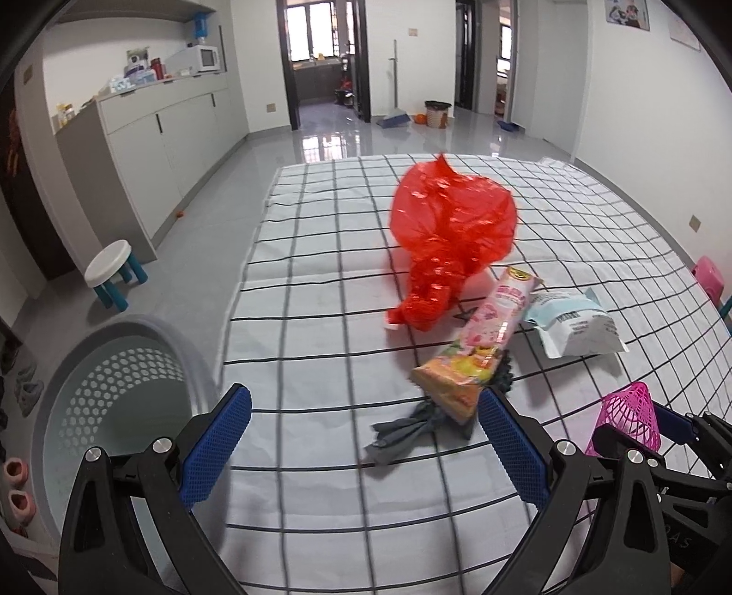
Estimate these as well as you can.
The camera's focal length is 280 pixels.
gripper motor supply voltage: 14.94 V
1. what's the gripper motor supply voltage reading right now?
the gripper motor supply voltage is 14.94 V.
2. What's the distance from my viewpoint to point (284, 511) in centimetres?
12.2
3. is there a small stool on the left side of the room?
yes, there is
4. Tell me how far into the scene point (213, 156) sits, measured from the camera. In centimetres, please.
170.3
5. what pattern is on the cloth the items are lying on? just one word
grid
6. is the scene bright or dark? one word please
bright
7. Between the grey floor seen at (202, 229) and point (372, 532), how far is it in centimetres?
145.8
